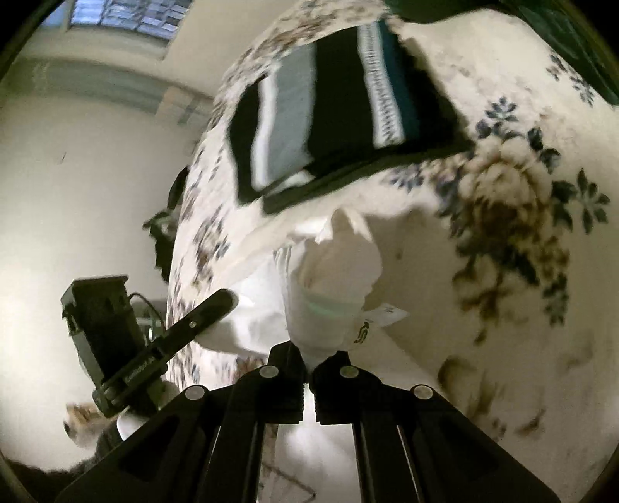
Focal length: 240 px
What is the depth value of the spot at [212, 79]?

approximately 119.4 cm

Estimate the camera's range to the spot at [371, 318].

approximately 12.3 cm

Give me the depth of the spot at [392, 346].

approximately 11.5 cm

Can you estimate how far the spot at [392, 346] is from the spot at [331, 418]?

approximately 6.2 cm

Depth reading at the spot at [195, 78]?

approximately 115.8 cm

